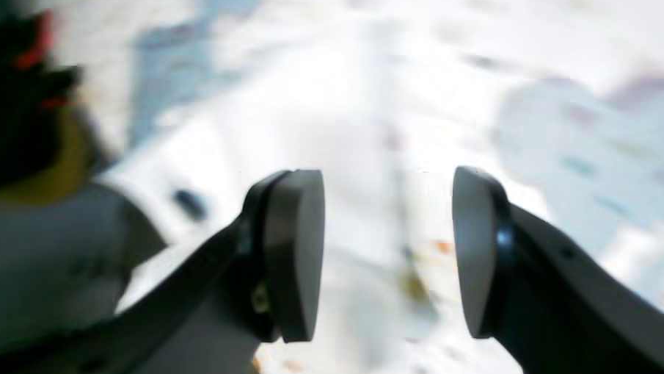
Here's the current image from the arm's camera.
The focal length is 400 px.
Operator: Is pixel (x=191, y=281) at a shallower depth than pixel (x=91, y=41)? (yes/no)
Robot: yes
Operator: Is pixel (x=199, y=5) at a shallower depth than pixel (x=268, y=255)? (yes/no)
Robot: no
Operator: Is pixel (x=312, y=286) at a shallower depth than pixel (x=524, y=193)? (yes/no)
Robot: yes
